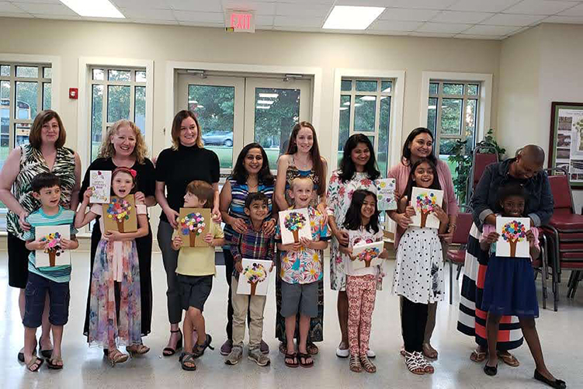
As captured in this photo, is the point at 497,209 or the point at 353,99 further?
the point at 353,99

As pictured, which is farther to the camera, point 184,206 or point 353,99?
point 353,99

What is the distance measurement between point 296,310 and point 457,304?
2238 millimetres

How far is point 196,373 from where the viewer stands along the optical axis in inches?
118

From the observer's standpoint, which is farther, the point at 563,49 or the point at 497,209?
the point at 563,49

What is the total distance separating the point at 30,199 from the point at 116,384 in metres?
1.15

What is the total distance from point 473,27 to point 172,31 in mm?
3609

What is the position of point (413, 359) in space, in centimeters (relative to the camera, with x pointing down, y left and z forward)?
(99, -74, 313)

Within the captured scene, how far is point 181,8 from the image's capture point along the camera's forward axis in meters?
5.64

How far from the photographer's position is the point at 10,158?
3.02 meters

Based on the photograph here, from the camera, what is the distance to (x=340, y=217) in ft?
10.4

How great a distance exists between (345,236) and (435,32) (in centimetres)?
421

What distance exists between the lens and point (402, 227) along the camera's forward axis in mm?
3168

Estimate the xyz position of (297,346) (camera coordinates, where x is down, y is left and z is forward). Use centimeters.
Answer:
(96, -4, 329)

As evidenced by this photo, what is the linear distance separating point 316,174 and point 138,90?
13.7ft

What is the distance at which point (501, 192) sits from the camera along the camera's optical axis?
3035mm

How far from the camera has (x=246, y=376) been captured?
2.99 meters

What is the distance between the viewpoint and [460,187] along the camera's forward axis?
664 centimetres

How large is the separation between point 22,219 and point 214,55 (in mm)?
4038

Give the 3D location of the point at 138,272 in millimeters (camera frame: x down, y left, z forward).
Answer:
(460, 906, 3078)

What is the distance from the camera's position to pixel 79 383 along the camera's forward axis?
2.82 meters
